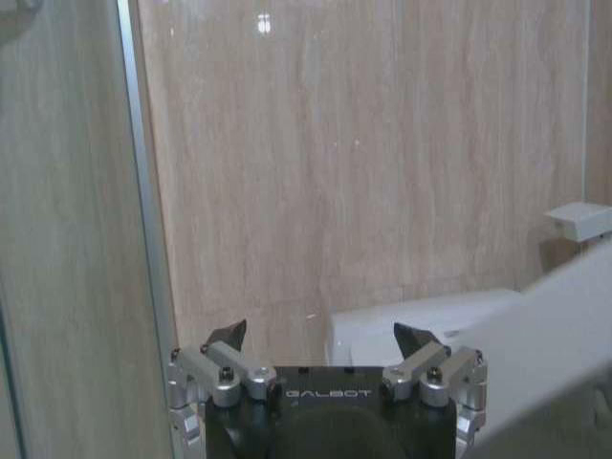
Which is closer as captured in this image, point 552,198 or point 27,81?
point 27,81

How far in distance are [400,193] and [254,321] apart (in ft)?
1.401

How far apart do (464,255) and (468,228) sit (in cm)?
5.3

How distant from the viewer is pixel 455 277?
0.782 m

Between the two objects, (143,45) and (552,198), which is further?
(552,198)

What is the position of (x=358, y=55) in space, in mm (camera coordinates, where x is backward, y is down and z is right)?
(-722, -314, 115)

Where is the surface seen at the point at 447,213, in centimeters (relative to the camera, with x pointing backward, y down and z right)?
(-76.6, -4.0, 34.2)

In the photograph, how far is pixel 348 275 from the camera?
768 millimetres

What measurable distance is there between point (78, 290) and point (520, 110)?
1.103 metres

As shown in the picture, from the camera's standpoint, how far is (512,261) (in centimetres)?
78.6

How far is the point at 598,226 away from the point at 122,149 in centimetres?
103.4

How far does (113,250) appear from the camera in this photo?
0.711 metres

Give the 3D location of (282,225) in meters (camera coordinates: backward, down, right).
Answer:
(-0.751, -0.018, -0.064)

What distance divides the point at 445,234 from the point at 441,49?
33.3 centimetres

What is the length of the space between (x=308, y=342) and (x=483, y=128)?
0.583 m

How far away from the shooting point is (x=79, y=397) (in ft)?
2.389

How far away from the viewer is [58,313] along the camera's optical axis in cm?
72.4

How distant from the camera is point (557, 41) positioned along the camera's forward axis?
0.744 metres

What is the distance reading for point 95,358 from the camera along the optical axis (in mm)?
729

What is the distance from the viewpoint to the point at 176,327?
30.07 inches
